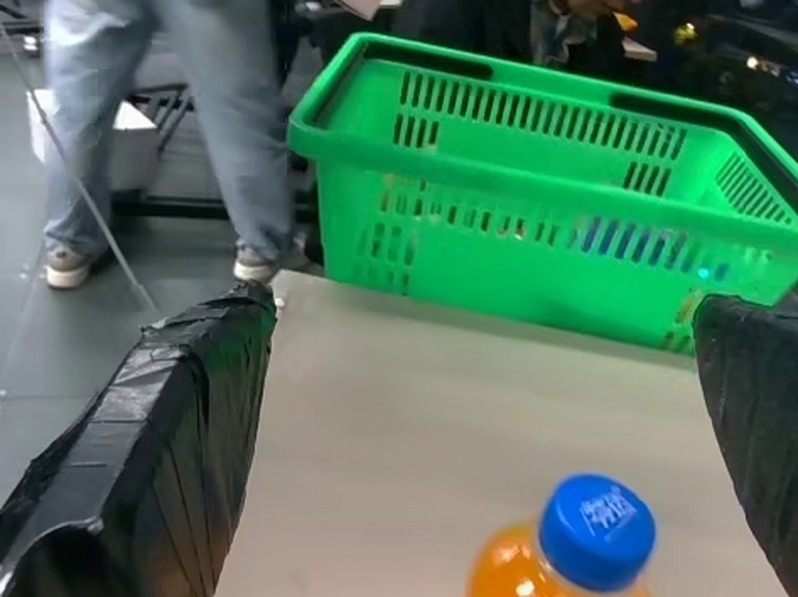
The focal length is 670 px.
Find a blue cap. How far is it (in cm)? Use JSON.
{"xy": [596, 532], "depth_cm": 17.5}
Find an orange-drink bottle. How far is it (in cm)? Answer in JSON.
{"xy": [559, 594], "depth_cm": 18.1}
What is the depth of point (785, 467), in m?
0.077
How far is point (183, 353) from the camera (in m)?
0.072
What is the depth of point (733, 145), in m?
0.622
